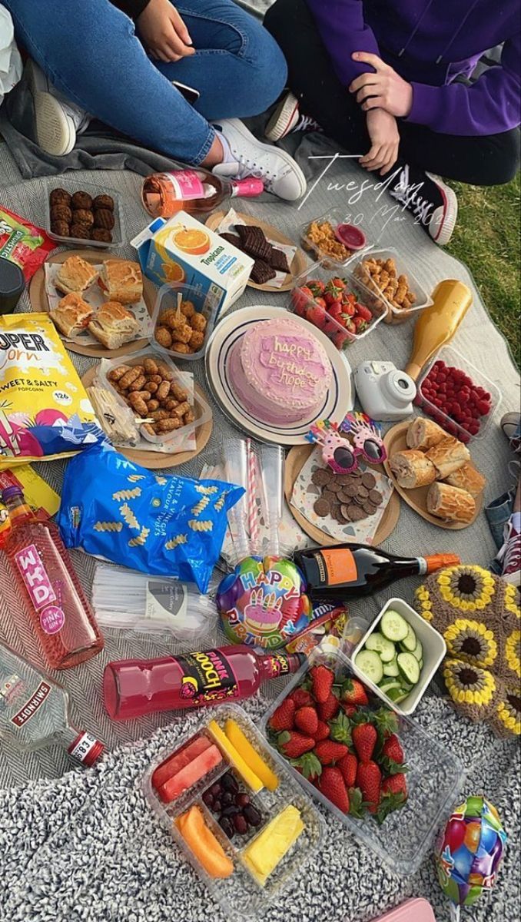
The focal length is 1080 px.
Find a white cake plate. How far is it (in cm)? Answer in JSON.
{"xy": [232, 402], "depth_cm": 184.9}
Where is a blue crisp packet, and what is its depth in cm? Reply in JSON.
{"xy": [144, 515], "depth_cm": 160.4}
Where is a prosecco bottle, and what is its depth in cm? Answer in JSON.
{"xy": [360, 570], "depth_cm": 174.4}
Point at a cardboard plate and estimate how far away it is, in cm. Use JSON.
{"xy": [161, 456], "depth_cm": 173.8}
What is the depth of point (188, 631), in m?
1.622
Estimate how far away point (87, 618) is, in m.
1.563
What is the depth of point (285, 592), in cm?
163.6
